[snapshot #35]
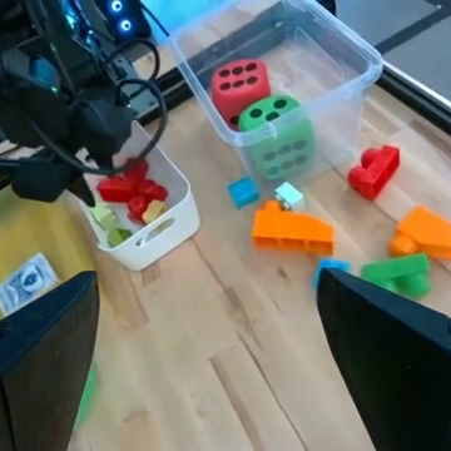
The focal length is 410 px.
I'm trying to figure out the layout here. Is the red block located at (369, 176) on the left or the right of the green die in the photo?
right
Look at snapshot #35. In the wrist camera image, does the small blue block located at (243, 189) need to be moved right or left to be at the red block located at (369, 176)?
right
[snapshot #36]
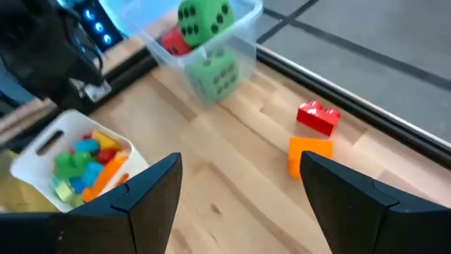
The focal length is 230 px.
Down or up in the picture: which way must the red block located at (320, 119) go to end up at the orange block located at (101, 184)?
down
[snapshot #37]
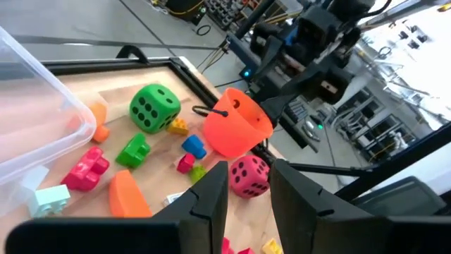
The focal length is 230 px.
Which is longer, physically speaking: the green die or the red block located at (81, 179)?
the green die
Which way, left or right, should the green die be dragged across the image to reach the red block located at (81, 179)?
left
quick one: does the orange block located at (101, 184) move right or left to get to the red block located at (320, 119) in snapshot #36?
right
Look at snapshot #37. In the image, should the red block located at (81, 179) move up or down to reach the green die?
up
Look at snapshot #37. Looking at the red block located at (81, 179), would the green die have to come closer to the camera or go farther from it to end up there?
closer
